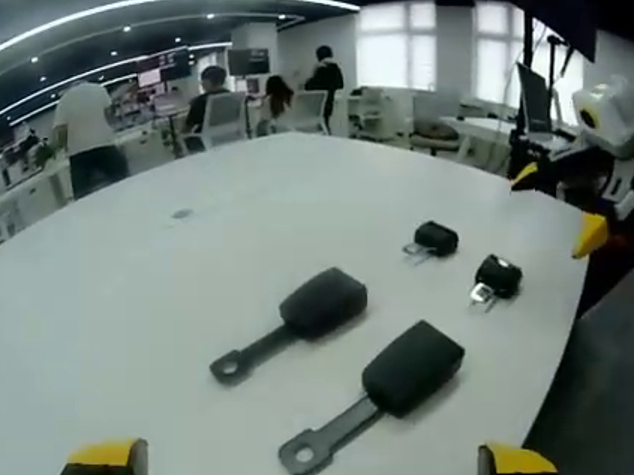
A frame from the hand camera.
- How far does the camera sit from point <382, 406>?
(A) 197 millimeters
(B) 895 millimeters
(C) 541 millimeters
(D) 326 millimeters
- A
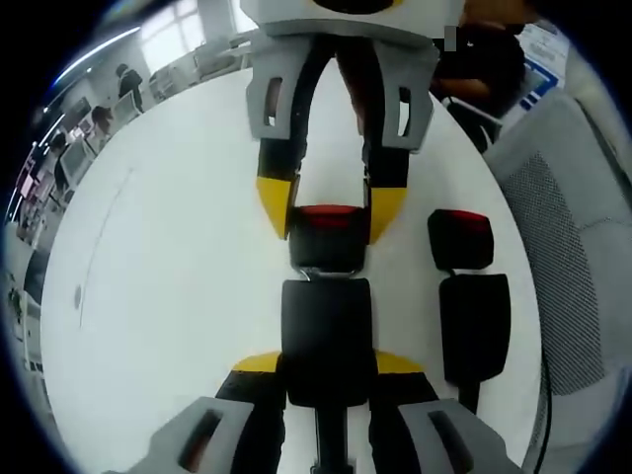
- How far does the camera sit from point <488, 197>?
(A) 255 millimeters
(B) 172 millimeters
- B
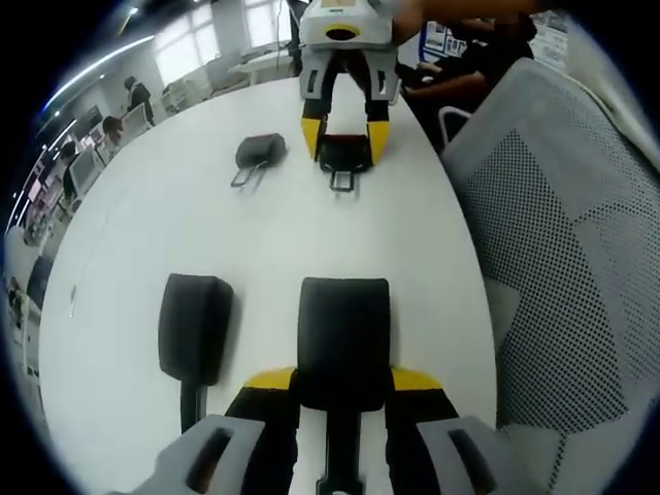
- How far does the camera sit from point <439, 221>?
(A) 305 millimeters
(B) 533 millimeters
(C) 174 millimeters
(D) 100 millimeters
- C
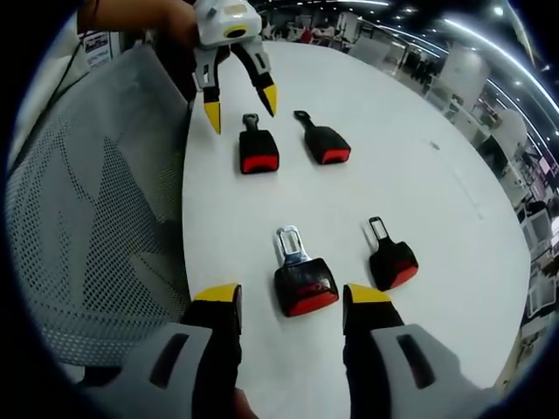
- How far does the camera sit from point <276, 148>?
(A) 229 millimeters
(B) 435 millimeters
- A
